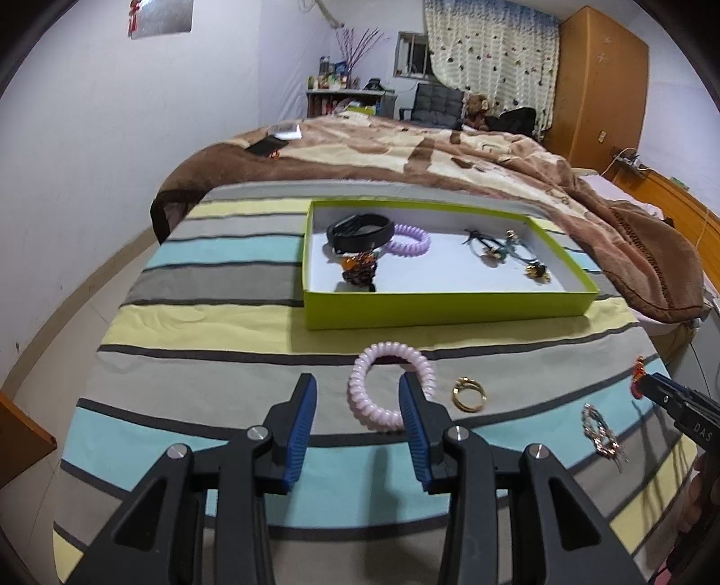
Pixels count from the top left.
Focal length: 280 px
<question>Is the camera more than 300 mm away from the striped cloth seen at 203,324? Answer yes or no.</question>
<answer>no</answer>
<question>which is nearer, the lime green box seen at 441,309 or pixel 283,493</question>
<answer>pixel 283,493</answer>
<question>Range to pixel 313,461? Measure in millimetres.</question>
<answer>124 mm</answer>
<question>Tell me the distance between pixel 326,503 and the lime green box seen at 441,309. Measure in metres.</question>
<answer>0.14 m</answer>
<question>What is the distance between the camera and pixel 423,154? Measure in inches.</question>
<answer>31 in</answer>
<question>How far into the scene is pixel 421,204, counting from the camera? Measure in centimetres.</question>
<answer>29 cm</answer>
